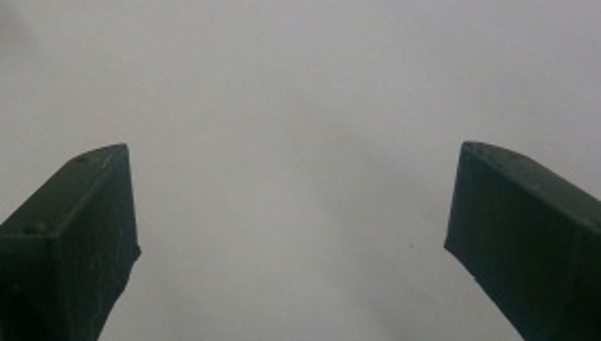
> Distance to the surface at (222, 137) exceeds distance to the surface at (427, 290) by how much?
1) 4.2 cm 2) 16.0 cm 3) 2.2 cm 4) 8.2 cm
1) 4.2 cm
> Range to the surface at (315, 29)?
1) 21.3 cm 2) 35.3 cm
1) 21.3 cm
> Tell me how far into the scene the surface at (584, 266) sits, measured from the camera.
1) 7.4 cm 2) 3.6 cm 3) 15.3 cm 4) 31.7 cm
1) 7.4 cm
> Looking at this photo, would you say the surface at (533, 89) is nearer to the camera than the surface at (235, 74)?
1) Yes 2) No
1) Yes
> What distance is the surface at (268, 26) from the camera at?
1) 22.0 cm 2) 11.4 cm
1) 22.0 cm
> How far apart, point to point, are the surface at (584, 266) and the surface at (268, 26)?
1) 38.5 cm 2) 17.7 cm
2) 17.7 cm
